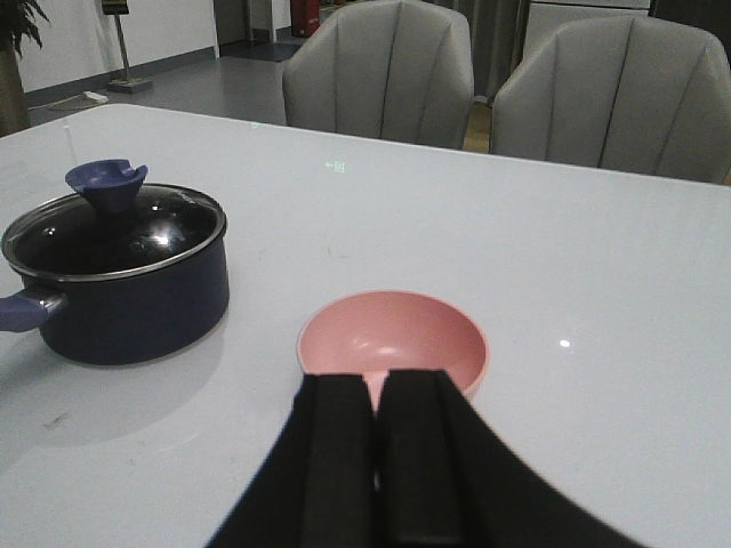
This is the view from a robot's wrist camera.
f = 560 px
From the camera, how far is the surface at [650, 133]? ~114.9 cm
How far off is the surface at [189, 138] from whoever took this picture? ~95.2 cm
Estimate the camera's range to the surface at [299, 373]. ~45.3 cm
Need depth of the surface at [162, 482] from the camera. ~36.3 cm
